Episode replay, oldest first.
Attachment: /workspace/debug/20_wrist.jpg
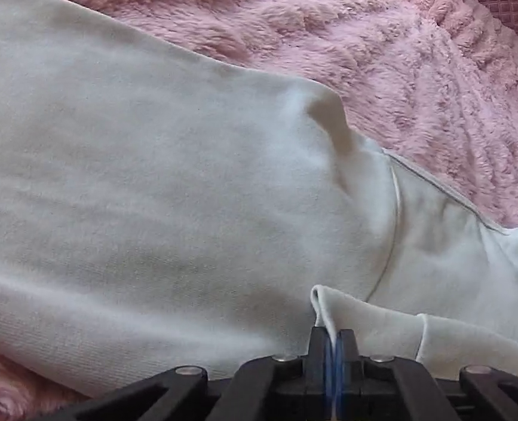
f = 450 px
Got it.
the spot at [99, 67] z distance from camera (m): 0.198
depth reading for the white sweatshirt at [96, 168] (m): 0.159
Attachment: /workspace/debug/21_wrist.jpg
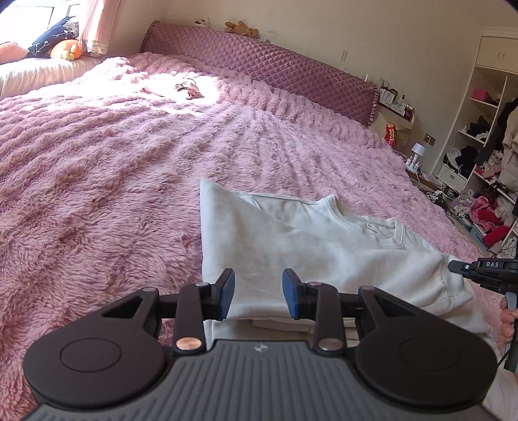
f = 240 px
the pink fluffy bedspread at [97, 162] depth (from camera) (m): 0.317
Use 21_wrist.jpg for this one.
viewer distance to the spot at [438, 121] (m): 2.023
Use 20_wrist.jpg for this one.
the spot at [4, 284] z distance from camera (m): 0.109
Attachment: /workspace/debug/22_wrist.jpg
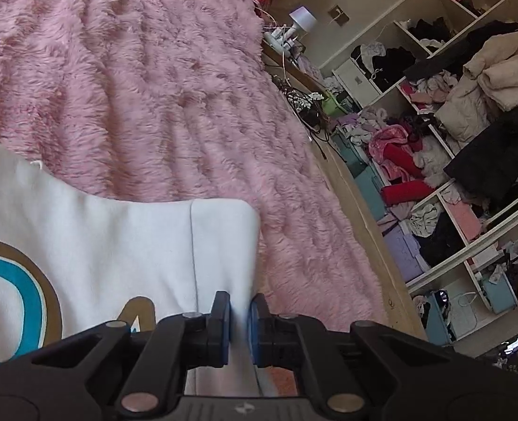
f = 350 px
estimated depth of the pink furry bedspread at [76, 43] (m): 0.357
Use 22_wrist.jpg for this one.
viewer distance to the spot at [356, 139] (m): 2.221
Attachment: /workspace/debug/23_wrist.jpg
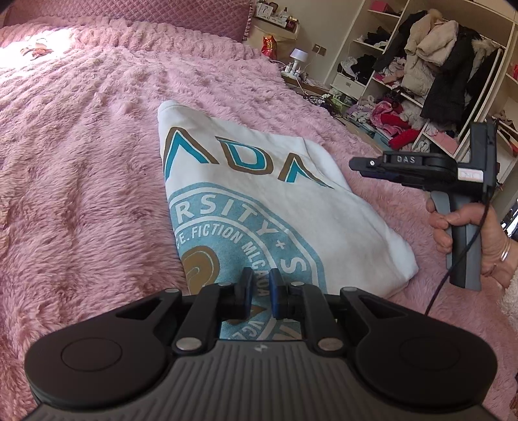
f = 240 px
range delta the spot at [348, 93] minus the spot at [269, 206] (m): 2.107
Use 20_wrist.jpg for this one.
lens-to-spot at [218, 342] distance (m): 0.135
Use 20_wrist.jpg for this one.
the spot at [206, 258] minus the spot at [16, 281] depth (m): 0.042
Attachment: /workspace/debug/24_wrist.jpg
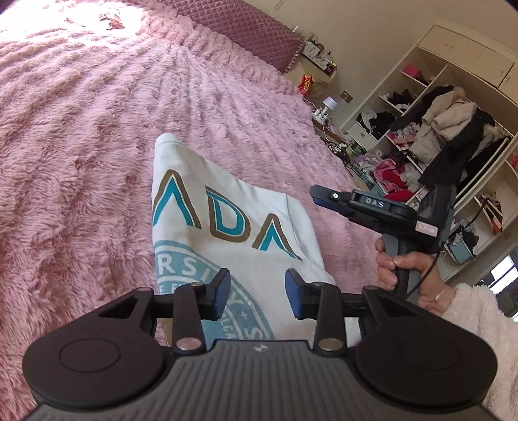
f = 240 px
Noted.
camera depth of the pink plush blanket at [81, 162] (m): 0.237
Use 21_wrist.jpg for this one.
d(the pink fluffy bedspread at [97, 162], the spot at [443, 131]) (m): 3.111
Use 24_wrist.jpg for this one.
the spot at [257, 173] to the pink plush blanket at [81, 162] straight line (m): 0.330
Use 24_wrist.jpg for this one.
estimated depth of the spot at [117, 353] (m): 0.049
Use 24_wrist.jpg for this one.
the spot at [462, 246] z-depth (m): 1.680
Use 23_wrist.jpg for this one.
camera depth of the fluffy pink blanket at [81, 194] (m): 0.190
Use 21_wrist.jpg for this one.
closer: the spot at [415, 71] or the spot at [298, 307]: spot at [298, 307]
